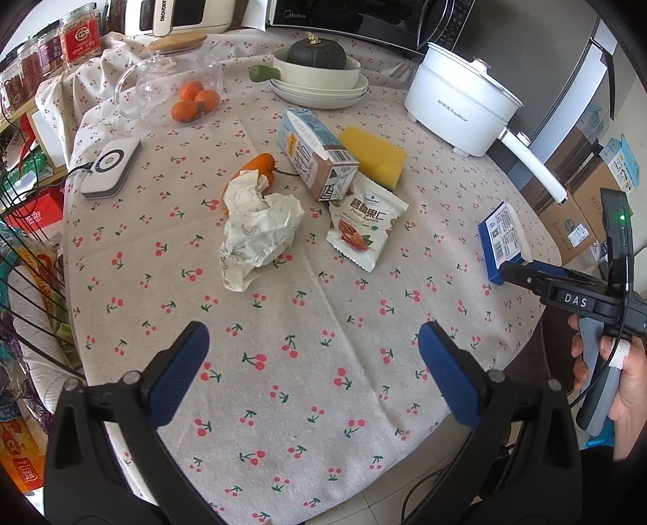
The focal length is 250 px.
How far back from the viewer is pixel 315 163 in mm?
225

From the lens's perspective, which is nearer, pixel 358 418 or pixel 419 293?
pixel 358 418

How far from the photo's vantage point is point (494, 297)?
22.9 cm

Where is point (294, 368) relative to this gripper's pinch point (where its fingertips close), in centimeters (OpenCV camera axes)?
(-1.3, 5.0, 3.9)

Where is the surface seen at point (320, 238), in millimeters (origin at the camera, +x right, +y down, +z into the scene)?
(7, -14, 234)

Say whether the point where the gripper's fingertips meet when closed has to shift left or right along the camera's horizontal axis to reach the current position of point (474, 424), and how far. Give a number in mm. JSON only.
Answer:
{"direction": "right", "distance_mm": 52}

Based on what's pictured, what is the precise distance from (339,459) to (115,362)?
0.19 metres

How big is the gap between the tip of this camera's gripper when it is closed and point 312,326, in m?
0.06

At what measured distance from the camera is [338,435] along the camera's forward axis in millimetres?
147

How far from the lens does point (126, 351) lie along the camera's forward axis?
141 millimetres

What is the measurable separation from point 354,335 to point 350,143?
216mm

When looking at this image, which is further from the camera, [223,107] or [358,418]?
[223,107]

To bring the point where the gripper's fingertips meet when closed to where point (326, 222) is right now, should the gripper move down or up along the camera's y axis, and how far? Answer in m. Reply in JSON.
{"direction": "up", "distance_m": 0.066}

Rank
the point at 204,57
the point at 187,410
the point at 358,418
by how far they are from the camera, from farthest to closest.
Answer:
1. the point at 204,57
2. the point at 358,418
3. the point at 187,410

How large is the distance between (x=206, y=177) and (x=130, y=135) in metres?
0.17

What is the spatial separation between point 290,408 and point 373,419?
66 millimetres

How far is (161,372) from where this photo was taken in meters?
0.07

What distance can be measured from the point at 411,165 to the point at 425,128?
0.616ft

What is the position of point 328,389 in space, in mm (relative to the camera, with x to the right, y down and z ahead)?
(12, 101, 165)

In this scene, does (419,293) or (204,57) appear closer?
(419,293)

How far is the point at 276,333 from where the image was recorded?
18.0 cm

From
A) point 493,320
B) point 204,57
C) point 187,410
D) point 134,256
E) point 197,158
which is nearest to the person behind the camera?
point 187,410

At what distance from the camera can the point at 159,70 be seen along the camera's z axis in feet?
0.70

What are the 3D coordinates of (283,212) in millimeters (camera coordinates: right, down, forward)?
(-21, -30, 178)

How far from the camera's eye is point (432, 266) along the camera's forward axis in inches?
9.71

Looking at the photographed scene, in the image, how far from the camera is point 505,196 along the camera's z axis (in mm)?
380

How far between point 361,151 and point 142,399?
0.29 meters
